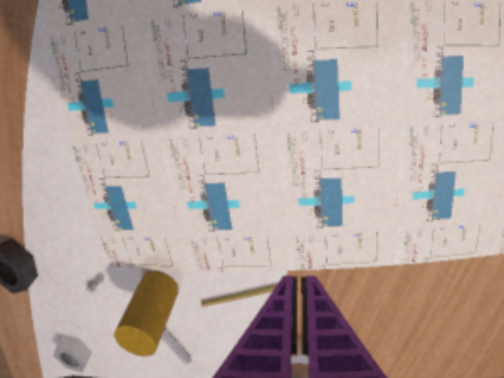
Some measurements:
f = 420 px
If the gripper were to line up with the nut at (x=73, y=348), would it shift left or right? left
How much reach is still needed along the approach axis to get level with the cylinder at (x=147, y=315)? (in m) about 0.081 meters
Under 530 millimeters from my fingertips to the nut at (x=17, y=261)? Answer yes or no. yes
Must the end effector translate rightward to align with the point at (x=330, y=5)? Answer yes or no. yes
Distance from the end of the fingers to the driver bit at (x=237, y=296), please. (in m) about 0.170 meters
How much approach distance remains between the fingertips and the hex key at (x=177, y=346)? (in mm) about 120 millimeters
